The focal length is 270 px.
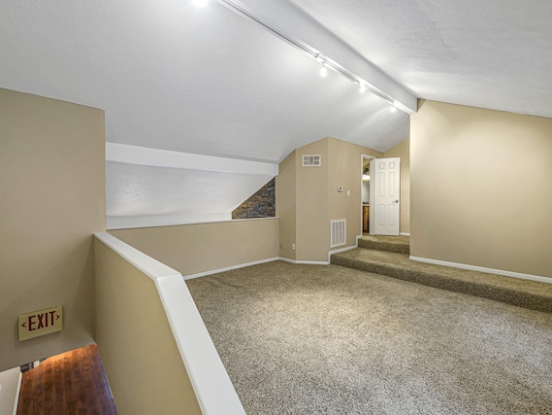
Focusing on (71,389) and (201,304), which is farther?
(71,389)

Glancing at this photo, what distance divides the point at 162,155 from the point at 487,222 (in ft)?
15.4

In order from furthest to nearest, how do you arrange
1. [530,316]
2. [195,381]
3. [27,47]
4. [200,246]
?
1. [200,246]
2. [530,316]
3. [27,47]
4. [195,381]

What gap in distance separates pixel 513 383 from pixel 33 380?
22.7ft

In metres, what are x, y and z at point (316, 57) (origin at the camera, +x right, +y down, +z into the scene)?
(0.41, -1.49, 2.63)

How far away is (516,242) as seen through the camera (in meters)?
3.48

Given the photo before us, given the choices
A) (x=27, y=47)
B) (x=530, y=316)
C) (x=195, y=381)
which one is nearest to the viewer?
(x=195, y=381)

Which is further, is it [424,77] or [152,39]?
[424,77]

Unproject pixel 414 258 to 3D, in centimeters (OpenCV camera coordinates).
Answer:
(242, 88, 454)

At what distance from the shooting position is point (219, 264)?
4636 mm

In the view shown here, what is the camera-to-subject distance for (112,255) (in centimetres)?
211

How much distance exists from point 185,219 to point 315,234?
2533 millimetres

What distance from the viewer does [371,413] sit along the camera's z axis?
5.18 ft

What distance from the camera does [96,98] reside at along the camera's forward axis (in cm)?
273

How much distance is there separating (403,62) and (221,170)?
2.87 metres

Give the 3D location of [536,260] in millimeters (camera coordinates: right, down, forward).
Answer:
(3398, 694, 3339)

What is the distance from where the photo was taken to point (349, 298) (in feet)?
11.1

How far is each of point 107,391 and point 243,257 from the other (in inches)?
121

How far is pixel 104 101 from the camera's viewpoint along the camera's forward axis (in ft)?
9.14

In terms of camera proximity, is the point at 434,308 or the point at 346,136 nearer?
the point at 434,308

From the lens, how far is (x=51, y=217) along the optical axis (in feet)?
8.61

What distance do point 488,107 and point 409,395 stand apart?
3.83m

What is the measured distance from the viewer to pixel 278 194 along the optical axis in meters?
5.39
